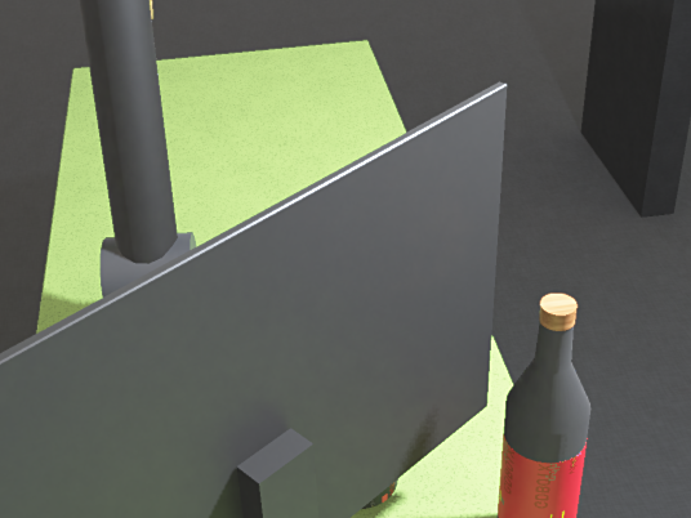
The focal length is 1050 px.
**Question:** Who's closer to the camera, point (347, 389) or point (157, 424)?
**Answer:** Should be point (157, 424).

**Question:** Who's closer to the camera, point (56, 411) or the bottle located at (543, 447)?
**Answer:** Should be point (56, 411).

**Question:** Who's closer to the camera, point (605, 14) or point (480, 491)?
**Answer:** Should be point (480, 491).

**Question:** Who's closer to the camera, point (168, 231) or point (462, 410)?
**Answer:** Should be point (462, 410).

